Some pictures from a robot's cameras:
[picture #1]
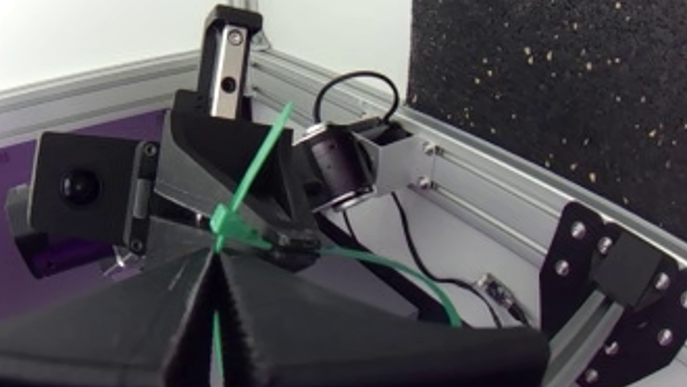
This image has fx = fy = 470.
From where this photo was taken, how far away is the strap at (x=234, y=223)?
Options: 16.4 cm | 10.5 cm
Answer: 10.5 cm
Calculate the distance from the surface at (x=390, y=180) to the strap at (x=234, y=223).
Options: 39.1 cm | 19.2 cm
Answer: 39.1 cm
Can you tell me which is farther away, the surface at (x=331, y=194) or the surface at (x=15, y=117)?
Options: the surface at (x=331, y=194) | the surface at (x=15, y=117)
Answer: the surface at (x=15, y=117)
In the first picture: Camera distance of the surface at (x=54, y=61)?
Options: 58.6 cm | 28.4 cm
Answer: 58.6 cm
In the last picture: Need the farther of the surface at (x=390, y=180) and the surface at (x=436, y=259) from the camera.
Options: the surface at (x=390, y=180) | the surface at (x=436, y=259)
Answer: the surface at (x=436, y=259)
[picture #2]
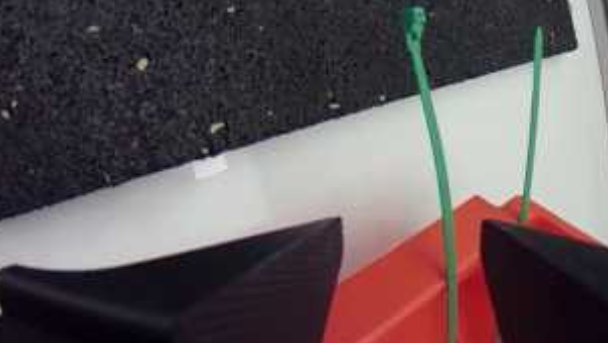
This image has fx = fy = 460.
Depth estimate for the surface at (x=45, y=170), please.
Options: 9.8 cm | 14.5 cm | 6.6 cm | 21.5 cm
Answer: 14.5 cm
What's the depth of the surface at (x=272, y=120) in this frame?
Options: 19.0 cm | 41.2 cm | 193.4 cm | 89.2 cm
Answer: 19.0 cm
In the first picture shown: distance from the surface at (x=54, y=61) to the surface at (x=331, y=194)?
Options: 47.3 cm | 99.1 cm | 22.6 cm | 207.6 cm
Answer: 47.3 cm
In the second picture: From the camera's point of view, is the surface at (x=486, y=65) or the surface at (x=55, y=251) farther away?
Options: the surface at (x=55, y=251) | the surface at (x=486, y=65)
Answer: the surface at (x=486, y=65)
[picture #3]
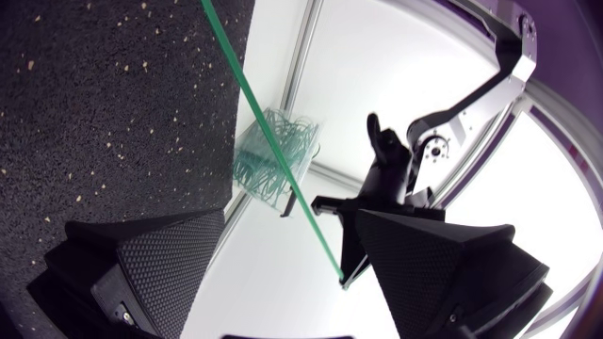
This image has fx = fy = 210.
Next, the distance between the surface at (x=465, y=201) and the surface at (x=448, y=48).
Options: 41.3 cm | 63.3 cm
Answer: 63.3 cm
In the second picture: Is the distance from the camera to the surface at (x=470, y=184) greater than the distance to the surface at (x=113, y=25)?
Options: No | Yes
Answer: Yes
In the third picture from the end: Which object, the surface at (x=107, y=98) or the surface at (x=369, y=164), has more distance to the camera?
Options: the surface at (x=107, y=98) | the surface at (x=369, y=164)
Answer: the surface at (x=107, y=98)
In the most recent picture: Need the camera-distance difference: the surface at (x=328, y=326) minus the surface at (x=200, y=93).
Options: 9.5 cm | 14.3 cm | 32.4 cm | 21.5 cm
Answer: 21.5 cm
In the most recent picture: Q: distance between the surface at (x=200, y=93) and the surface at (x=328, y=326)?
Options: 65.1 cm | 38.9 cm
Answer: 65.1 cm
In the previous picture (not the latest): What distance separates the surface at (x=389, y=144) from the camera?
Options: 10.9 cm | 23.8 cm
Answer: 23.8 cm
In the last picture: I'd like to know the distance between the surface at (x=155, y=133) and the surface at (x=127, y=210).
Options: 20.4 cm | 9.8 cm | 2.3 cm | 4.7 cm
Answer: 9.8 cm
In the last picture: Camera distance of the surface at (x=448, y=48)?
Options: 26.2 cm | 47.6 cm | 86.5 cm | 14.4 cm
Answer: 47.6 cm
